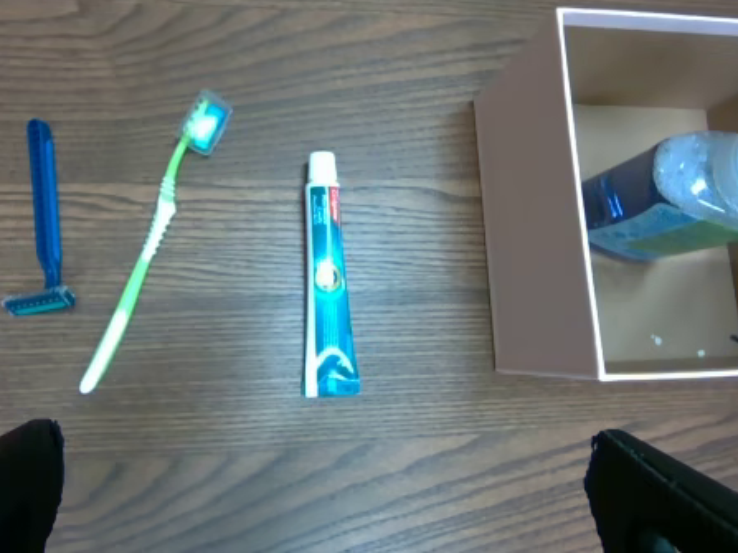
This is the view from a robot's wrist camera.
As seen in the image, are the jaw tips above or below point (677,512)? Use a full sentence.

In the image, the jaw tips are above point (677,512).

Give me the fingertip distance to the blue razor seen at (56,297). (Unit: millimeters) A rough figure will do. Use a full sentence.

Distance from the claw tips to the blue razor seen at (56,297) is estimated at 245 millimeters.

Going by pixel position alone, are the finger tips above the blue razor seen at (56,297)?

No.

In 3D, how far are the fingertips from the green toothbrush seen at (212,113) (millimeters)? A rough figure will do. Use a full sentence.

From the fingertips, the distance to the green toothbrush seen at (212,113) comes to 270 millimeters.

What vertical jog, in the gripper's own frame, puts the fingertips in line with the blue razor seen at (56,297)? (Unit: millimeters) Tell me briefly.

Move 75 millimeters down.

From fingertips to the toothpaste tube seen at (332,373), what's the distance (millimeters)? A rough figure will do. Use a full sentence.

Distance from the claw tips to the toothpaste tube seen at (332,373) is estimated at 217 millimeters.

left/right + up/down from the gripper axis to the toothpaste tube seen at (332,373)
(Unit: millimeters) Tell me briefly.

Shift 3 millimeters to the right and 124 millimeters down.

